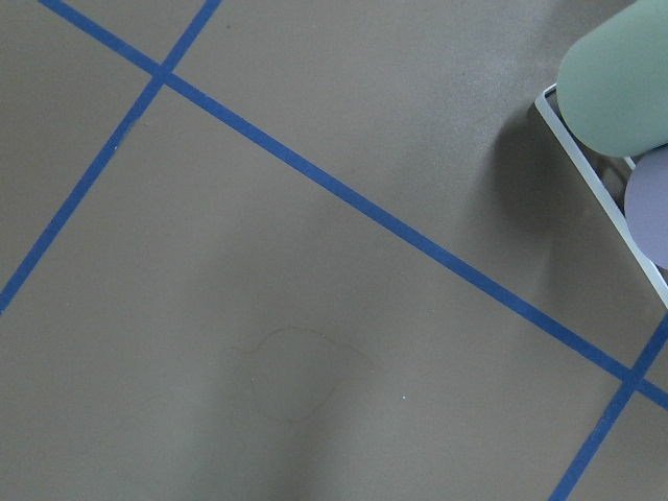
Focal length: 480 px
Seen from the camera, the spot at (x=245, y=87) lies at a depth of 0.352 meters.
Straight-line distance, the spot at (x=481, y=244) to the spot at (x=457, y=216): 0.026 meters.
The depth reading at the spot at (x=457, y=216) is 0.341 meters.
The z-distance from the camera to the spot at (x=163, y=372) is 0.341 meters.
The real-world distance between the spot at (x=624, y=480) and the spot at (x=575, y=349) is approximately 0.094 meters.
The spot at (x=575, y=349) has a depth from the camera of 0.332 meters.
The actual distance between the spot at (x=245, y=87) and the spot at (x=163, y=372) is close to 0.214 meters.
